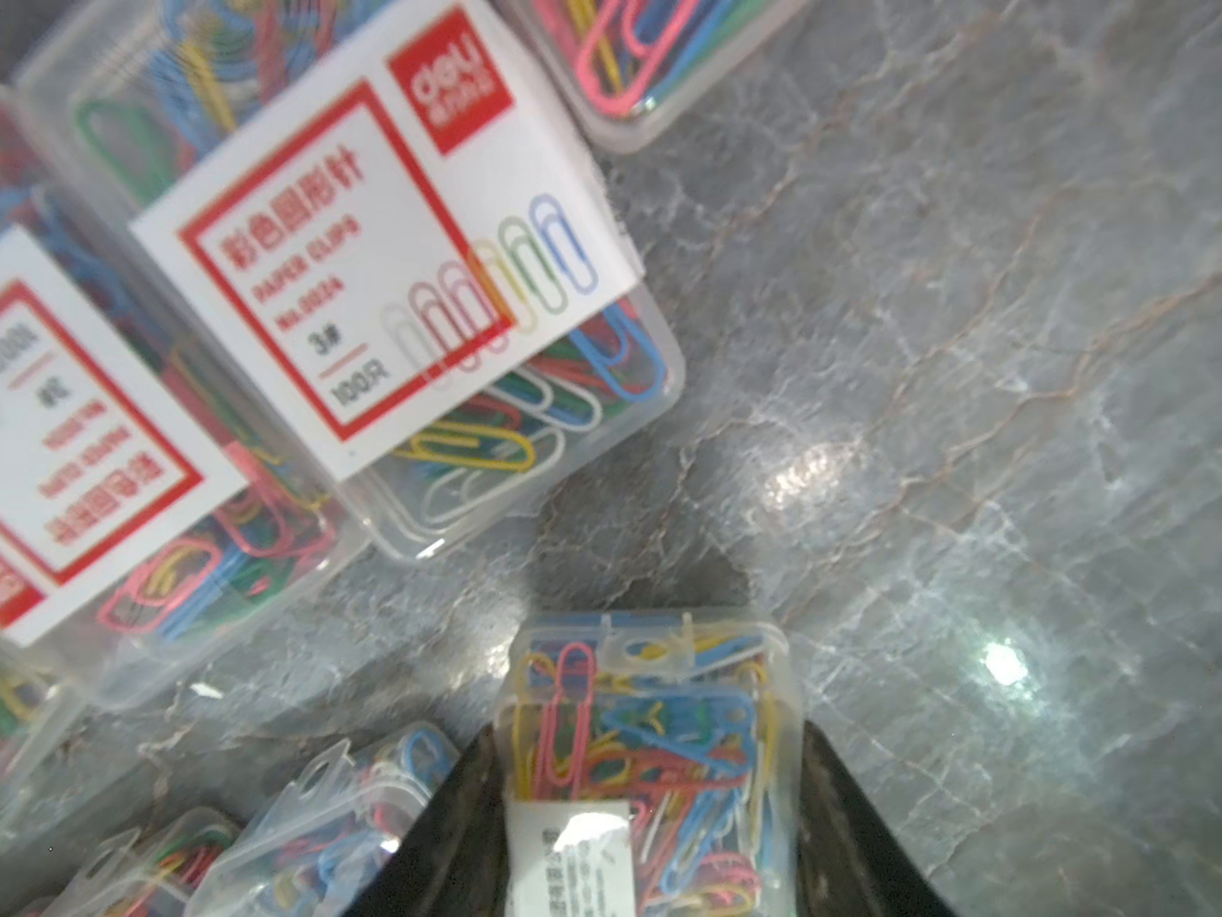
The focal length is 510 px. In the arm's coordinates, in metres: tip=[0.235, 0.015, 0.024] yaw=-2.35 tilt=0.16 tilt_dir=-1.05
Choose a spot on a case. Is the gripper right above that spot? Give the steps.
Case: at (305, 857)
Going straight down, the gripper lands at: (649, 672)
Error right in the picture ~ -0.067 m
Error up in the picture ~ -0.023 m
Picture right, in the arm's axes = (cos(yaw), sin(yaw)) = (cos(-2.35), sin(-2.35)) = (-0.703, -0.711)
Picture up, in the arm's axes = (-sin(yaw), cos(yaw)) = (0.711, -0.703)
Move = error right * picture right + error up * picture up = -0.067 * (-0.703, -0.711) + (-0.023) * (0.711, -0.703) = (0.031, 0.064) m
Target = tip + move = (0.235, 0.015) + (0.031, 0.064) = (0.266, 0.079) m
Distance to move = sqrt(0.031**2 + 0.064**2) = 0.071 m
Lined up (within 0.02 m)? 0.071 >= 0.02, so no
